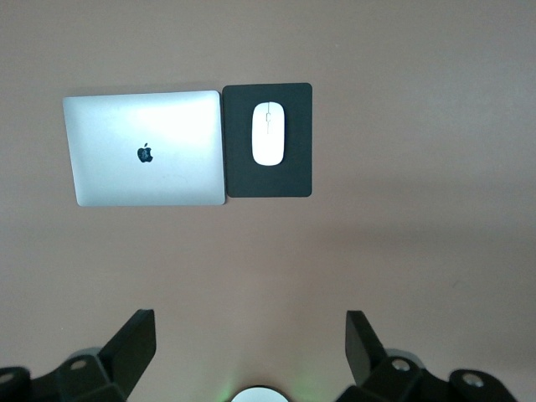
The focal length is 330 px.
<question>Of the two ends of the x-interval covering the mouse and the silver laptop, which, left or right, is set by the silver laptop? Return JSON.</question>
<answer>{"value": "left"}</answer>
<question>Assuming grippers parked at each side edge of the image and the closer one picks things up, will the left gripper pick up the silver laptop? Return JSON.</question>
<answer>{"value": "yes"}</answer>
<question>Photographed from the same distance, which would take up more pixels in the image, the silver laptop or the mouse? Return JSON.</question>
<answer>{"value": "the silver laptop"}</answer>
<question>Is it a mistake to try to cover the silver laptop with a cloth cut exactly to the outline of the mouse? Return JSON.</question>
<answer>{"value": "yes"}</answer>
